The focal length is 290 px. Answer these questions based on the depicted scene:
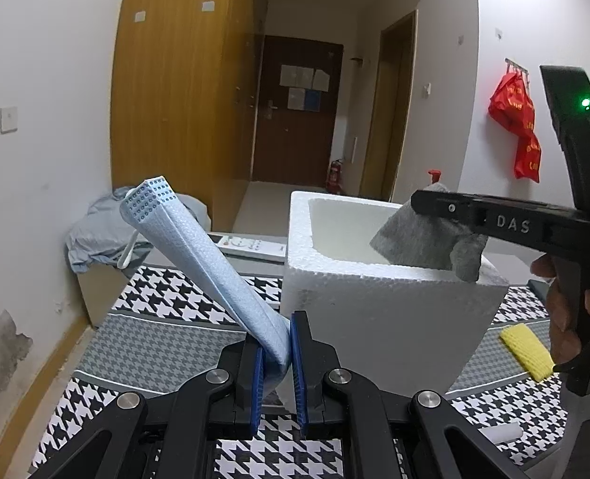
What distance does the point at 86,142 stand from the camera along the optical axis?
1.021 metres

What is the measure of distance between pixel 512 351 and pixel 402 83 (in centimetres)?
246.9

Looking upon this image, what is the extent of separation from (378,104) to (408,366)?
2.867 m

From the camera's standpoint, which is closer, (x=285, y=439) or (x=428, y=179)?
(x=285, y=439)

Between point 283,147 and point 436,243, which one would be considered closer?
point 436,243

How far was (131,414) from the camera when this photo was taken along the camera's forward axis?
58mm

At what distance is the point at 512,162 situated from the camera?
1292mm

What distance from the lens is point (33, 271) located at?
2.451 feet

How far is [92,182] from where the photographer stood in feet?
3.744

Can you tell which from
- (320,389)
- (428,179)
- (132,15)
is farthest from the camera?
(428,179)

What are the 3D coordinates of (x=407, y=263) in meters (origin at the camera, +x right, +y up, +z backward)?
(0.090, -0.019, -0.220)

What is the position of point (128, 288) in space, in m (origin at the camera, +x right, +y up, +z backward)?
(-0.243, -0.071, -0.371)

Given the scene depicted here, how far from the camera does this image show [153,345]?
11.28 inches

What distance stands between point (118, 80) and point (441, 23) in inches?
77.18

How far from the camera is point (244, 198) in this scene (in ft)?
10.525

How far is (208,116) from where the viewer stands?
4.109ft

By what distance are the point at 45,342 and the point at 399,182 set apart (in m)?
2.383

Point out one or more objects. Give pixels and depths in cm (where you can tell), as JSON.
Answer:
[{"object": "folded blue face mask", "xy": [209, 266], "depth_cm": 9.3}, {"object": "sock", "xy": [421, 238], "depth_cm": 21.0}, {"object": "remote control", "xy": [251, 247], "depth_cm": 50.9}, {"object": "houndstooth tablecloth", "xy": [275, 468], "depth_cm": 18.3}, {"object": "yellow sponge", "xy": [527, 353]}, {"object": "white foam box", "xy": [374, 318], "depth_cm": 18.3}]
